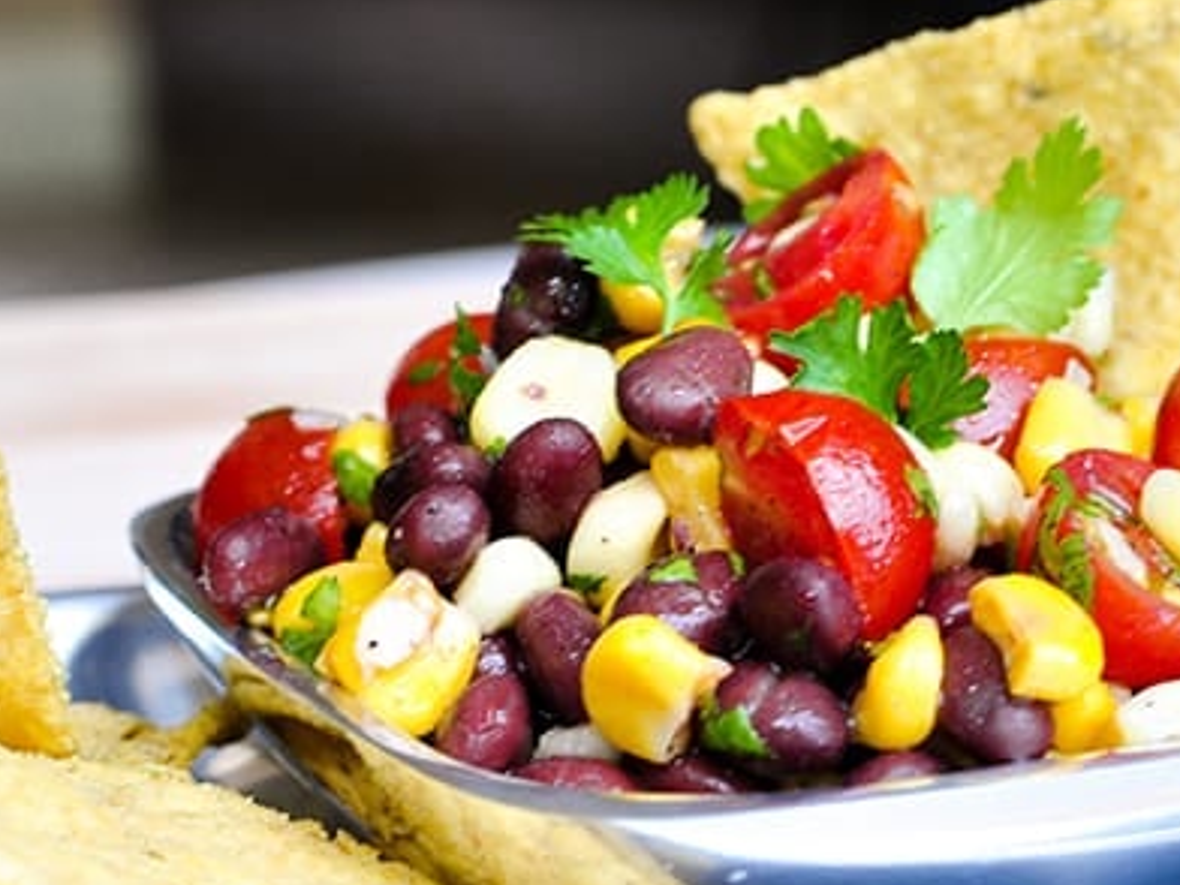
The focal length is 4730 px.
Q1. Judging by the image, how wide do you think the cherry tomato half at pixel 826,495 is?
A1. 2.4 cm

Q2. Looking at this photo, what's the depth of the silver metal bowl?
A2. 40.5 cm

